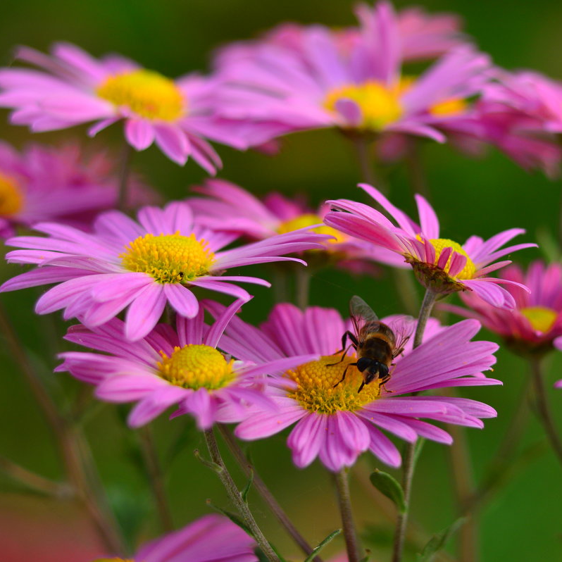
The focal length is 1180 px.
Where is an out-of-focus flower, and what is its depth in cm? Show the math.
Location: (140, 265)
Edge pixels: (1, 288), (320, 245)
Size in pixels = sqrt((320 - 1)**2 + (288 - 245)**2) = 322 px
Actual size ~ 4.5 cm
Depth = focal length * actual size / size in pixels = 1180 * 4.5 / 322 = 16.5 cm
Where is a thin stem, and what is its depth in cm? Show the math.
Location: (155, 477)
Edge pixels: (142, 427), (169, 531)
Size in pixels = sqrt((169 - 142)**2 + (531 - 427)**2) = 107 px
Actual size ~ 1.7 cm
Depth = focal length * actual size / size in pixels = 1180 * 1.7 / 107 = 18.7 cm
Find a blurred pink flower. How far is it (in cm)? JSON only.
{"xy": [113, 101], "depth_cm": 21.6}
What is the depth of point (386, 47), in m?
0.23
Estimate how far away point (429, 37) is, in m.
0.26
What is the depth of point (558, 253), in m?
0.21
